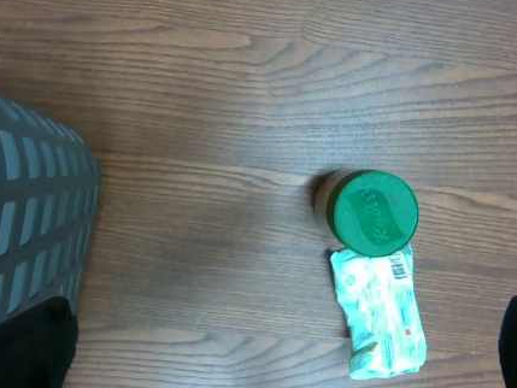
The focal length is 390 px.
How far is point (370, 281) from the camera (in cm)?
35.6
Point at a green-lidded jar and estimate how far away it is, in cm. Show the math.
Position in the image: (365, 203)
Edge pixels: (366, 170), (366, 254)
Span in pixels = 254 - 170 = 84 px
Physical span ~ 6.3 cm
Distance = focal length * physical span / span in pixels = 390 * 6.3 / 84 = 29.2 cm
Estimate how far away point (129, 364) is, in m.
0.373
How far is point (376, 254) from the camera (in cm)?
29.4
